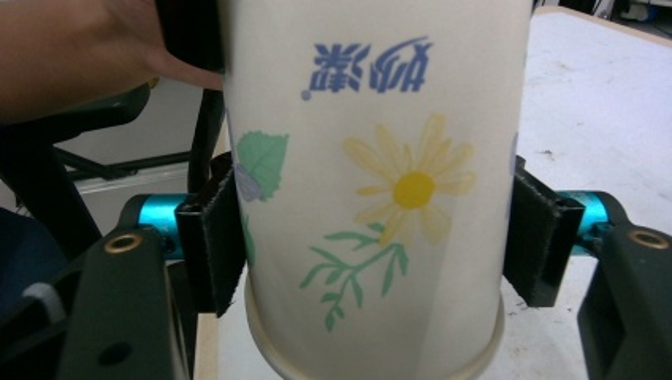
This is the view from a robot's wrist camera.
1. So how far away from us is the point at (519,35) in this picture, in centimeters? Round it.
6 cm
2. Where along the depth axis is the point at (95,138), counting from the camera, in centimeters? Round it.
150 cm
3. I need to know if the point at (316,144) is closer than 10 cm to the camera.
yes
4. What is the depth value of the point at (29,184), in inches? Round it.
15 in
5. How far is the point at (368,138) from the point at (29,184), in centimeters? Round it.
46 cm
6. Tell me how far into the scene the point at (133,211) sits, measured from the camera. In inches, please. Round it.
3 in
